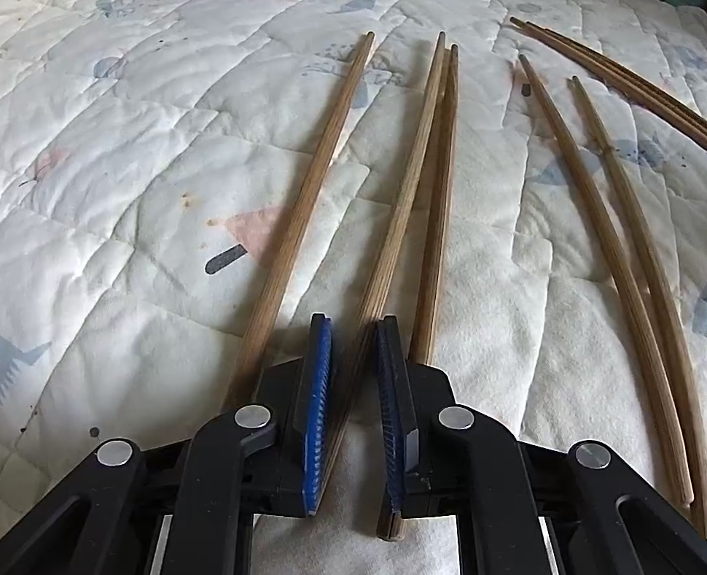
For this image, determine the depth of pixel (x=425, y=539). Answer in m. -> The estimated depth of pixel (x=425, y=539) from the camera is 0.099m.
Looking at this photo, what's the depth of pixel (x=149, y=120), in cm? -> Looking through the camera, pixel (x=149, y=120) is about 18.0cm away.
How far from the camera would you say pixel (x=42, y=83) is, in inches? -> Pixel (x=42, y=83) has a depth from the camera of 7.9in.
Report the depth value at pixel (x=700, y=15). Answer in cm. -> From the viewpoint of this photo, pixel (x=700, y=15) is 32.4cm away.
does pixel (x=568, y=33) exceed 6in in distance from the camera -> yes
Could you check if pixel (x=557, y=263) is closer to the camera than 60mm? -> no
